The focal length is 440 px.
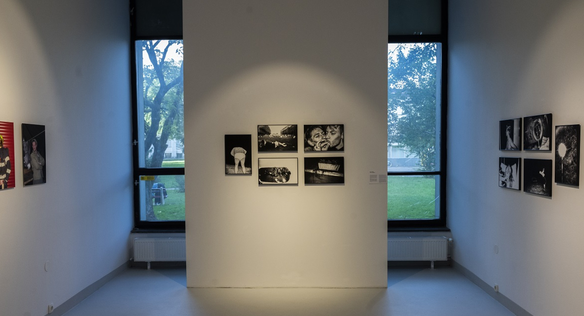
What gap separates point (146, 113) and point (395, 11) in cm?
410

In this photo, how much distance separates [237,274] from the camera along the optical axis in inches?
220

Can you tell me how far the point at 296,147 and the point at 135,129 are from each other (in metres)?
2.73

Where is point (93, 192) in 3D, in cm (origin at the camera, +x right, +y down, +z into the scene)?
(-246, 42, 545)

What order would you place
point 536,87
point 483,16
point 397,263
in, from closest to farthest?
point 536,87
point 483,16
point 397,263

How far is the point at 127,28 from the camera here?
261 inches

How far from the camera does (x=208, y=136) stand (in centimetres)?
558

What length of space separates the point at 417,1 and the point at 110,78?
460 centimetres

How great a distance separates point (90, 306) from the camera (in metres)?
4.92

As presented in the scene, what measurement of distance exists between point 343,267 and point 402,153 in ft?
6.90

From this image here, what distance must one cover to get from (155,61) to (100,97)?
4.30 feet

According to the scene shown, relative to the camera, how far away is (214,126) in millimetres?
5577

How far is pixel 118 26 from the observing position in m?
6.32

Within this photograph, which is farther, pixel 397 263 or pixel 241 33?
pixel 397 263

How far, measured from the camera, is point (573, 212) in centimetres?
371

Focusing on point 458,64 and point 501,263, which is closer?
point 501,263

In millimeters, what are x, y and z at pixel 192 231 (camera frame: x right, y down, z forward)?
(-1260, 937, 5604)

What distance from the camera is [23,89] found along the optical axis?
4.14 m

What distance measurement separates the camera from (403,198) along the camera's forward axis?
22.0 ft

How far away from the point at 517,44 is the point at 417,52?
214cm

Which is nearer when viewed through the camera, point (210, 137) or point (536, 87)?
point (536, 87)

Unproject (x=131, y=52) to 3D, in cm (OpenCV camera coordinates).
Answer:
(-243, -160, 667)

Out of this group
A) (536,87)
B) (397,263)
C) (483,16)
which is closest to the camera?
(536,87)
